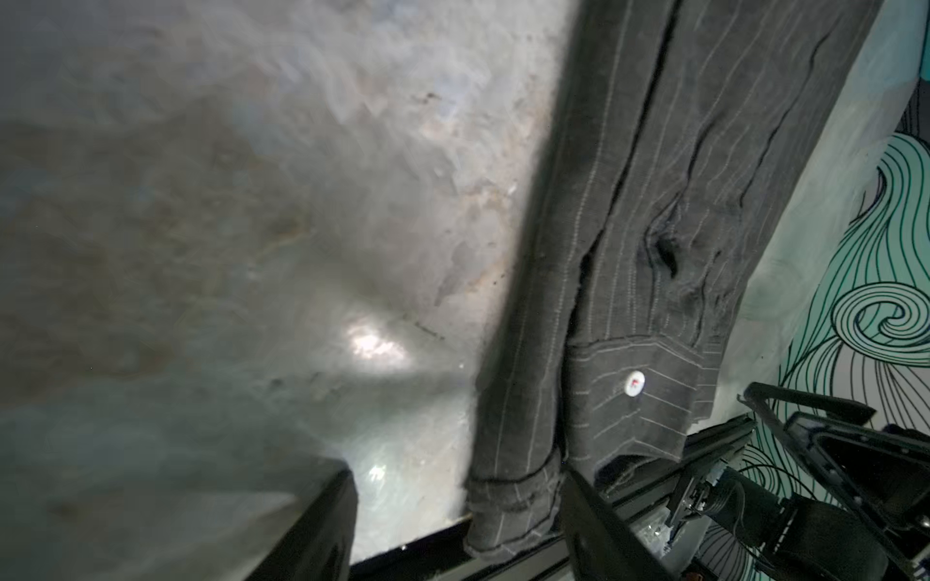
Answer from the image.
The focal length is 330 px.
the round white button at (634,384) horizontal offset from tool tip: 79 mm right
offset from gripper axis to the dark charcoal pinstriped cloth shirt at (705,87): 88 mm right; 98 mm up
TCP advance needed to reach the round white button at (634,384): 51 mm
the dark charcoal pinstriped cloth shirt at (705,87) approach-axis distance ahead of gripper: 71 mm
